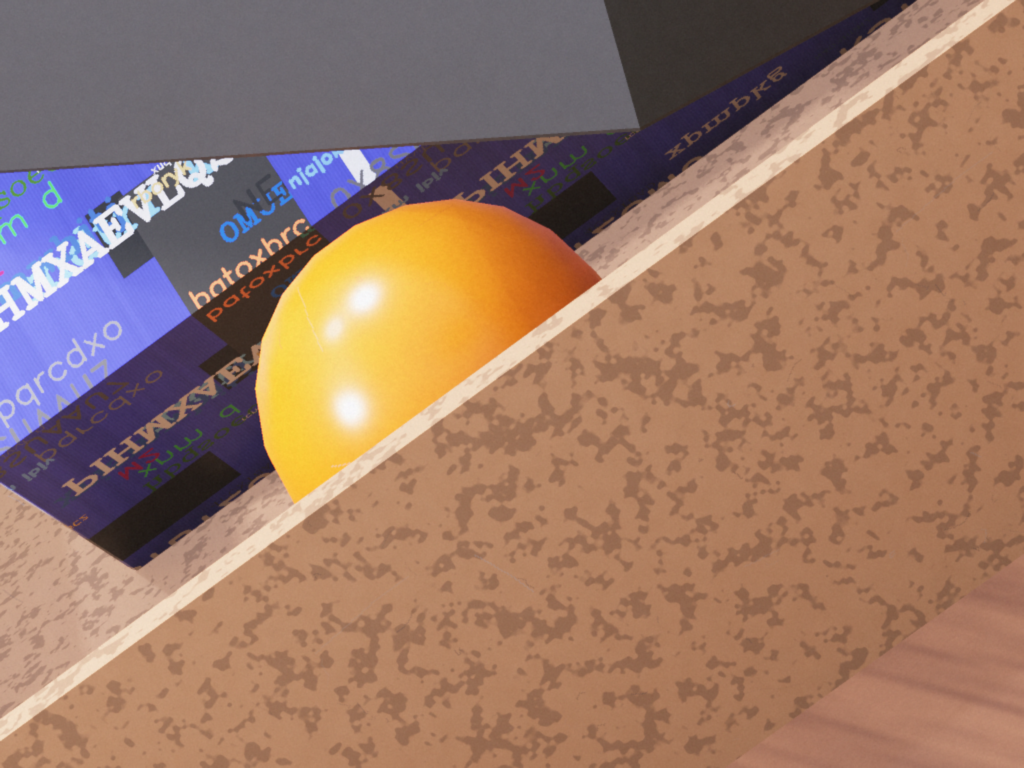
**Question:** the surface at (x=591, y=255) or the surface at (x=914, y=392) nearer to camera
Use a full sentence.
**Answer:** The nearer to the camera, of the surface at (x=591, y=255) and the surface at (x=914, y=392), is the surface at (x=914, y=392).

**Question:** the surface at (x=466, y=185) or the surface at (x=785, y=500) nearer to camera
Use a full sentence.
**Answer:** The nearer to the camera, of the surface at (x=466, y=185) and the surface at (x=785, y=500), is the surface at (x=785, y=500).

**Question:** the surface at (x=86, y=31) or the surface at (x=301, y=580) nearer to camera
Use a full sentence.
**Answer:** The nearer to the camera, of the surface at (x=86, y=31) and the surface at (x=301, y=580), is the surface at (x=301, y=580).

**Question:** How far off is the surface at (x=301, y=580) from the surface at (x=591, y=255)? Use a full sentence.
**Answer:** The straight-line distance between the surface at (x=591, y=255) and the surface at (x=301, y=580) is 21.6 cm.

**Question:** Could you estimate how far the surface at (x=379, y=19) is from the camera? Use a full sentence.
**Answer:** From the lens, the surface at (x=379, y=19) is about 77.3 cm away.

